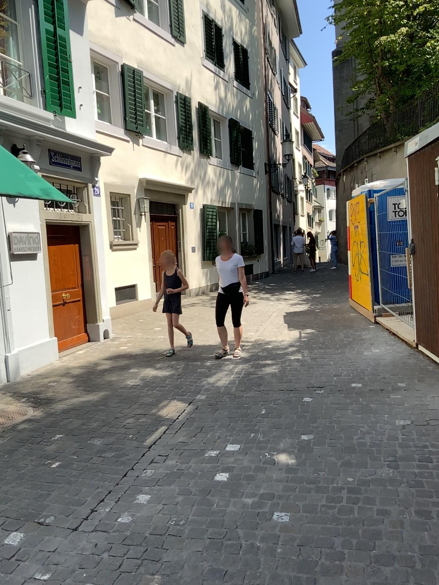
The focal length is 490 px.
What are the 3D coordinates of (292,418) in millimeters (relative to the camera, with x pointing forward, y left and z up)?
(4137, -613, -1081)

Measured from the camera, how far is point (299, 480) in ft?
10.1

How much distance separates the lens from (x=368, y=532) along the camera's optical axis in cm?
250

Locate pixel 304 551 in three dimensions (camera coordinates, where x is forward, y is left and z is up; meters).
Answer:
(2.41, -0.41, -1.28)

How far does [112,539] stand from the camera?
263cm

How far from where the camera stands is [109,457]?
12.0 feet

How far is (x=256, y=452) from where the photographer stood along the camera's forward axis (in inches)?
140

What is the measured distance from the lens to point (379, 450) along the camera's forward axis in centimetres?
338

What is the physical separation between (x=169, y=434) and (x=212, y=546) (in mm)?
1561

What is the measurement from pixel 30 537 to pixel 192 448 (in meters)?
1.33

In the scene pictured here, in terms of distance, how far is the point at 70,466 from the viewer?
3525mm

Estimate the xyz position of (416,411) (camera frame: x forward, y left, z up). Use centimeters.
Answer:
(401, -161, -99)

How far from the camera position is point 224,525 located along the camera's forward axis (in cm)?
267

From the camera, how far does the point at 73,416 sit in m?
4.54
